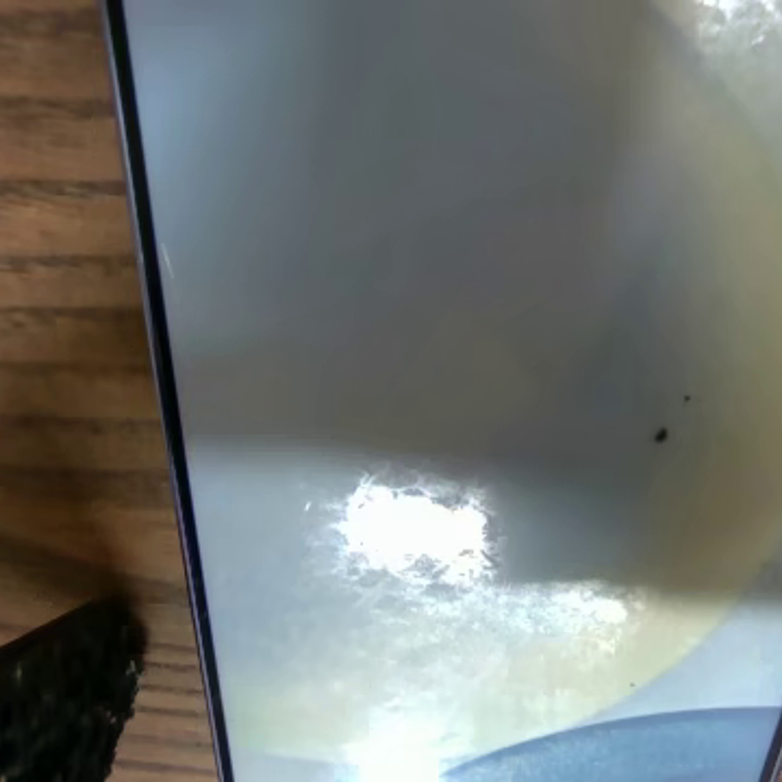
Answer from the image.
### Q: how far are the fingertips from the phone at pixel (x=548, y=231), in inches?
2.2

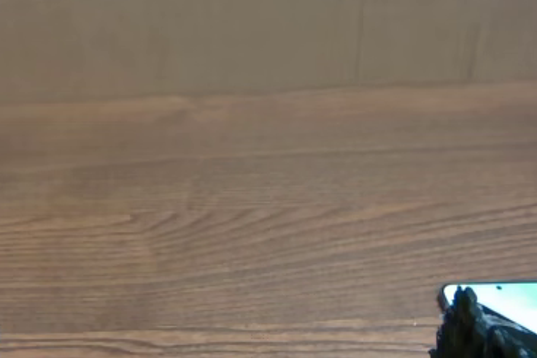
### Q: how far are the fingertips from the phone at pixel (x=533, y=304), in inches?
11.0

